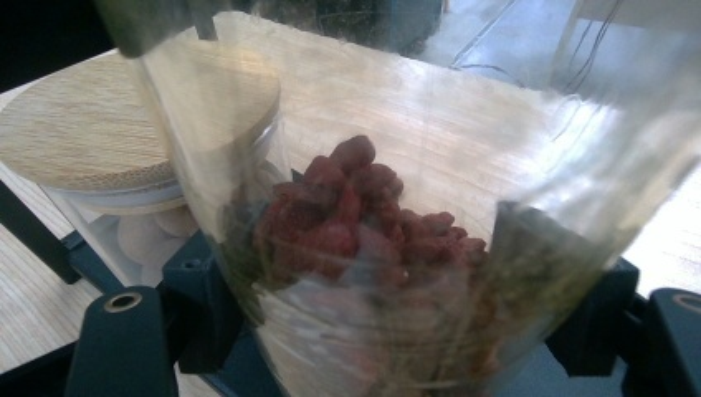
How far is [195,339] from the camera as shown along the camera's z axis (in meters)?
0.070

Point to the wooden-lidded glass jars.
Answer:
[124,134]
